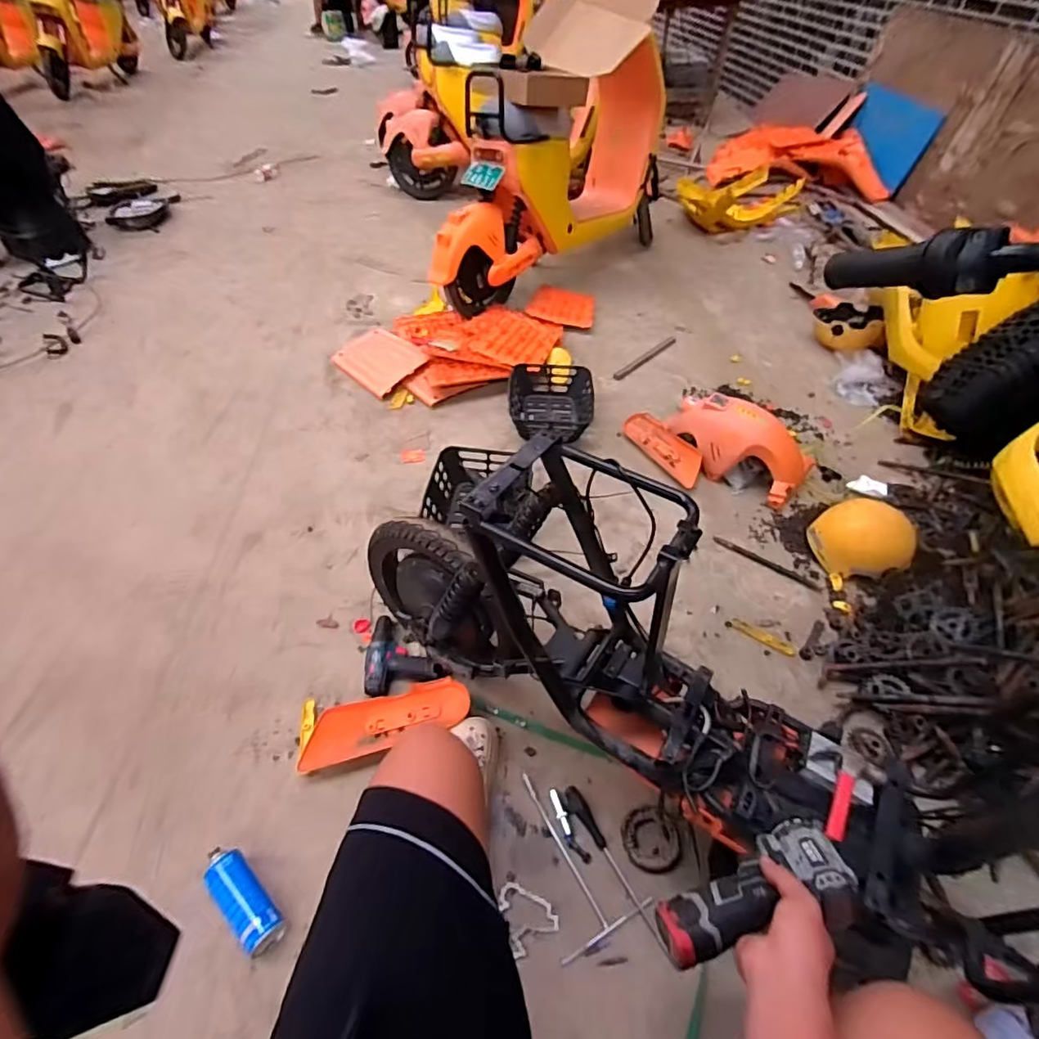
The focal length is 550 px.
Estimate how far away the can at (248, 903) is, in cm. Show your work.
Edge pixels: (212, 852), (271, 944)
Real span across the line of sight ≈ 18.2 cm
Span in pixels = sqrt((271 - 212)^2 + (944 - 852)^2) = 109 px
Depth = focal length * real span / span in pixels = 550 * 18.2 / 109 = 91.8 cm
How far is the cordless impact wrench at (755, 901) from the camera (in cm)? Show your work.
Edge pixels: (656, 923), (855, 874)
Real span across the line of sight ≈ 21.1 cm
Span in pixels = sqrt((855 - 656)^2 + (923 - 874)^2) = 205 px
Depth = focal length * real span / span in pixels = 550 * 21.1 / 205 = 56.6 cm
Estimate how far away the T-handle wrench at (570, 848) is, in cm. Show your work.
Edge pixels: (523, 773), (565, 966)
Real span across the line of sight ≈ 36.3 cm
Span in pixels = sqrt((565 - 523)^2 + (966 - 773)^2) = 198 px
Depth = focal length * real span / span in pixels = 550 * 36.3 / 198 = 100.8 cm
